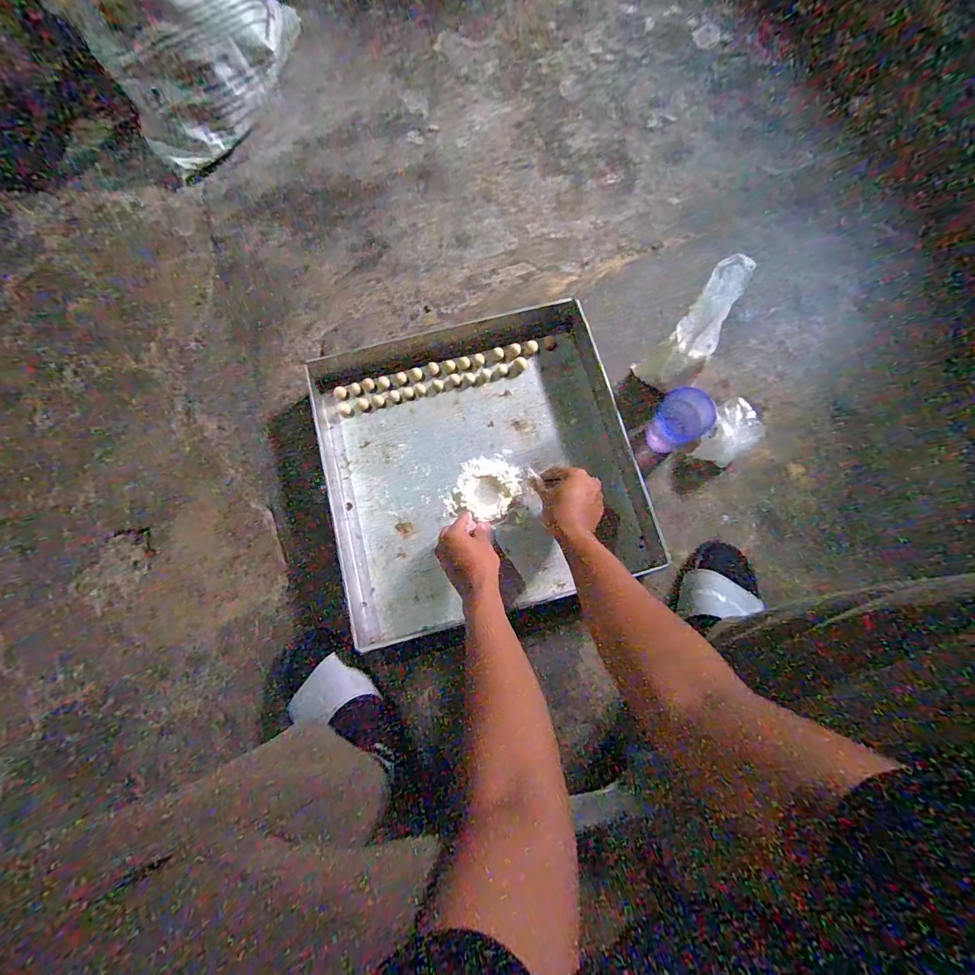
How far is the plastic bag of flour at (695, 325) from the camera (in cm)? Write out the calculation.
Edges: (755, 262), (651, 387)
True size ≈ 24.2 cm
Apparent size = √((755 − 651)² + (387 − 262)²) = 163 px
Focal length ≈ 450 px
Depth = focal length × true size / apparent size = 450 × 24.2 / 163 = 66.8 cm
